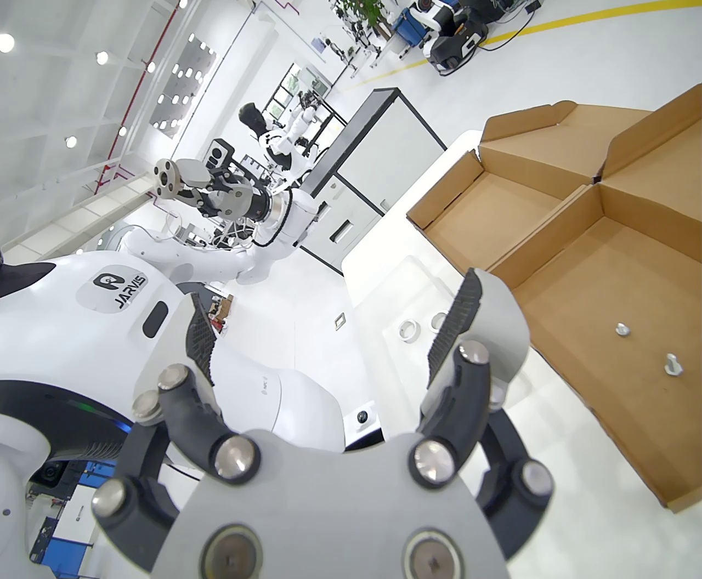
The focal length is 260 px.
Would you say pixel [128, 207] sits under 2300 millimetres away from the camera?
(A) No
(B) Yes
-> (A) No
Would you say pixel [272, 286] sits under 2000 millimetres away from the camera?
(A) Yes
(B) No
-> (B) No
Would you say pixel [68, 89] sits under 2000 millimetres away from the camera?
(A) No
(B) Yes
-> (A) No
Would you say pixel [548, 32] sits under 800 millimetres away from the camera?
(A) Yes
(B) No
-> (B) No
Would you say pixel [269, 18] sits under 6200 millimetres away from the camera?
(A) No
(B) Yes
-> (B) Yes
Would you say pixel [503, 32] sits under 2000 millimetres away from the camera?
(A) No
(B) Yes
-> (A) No
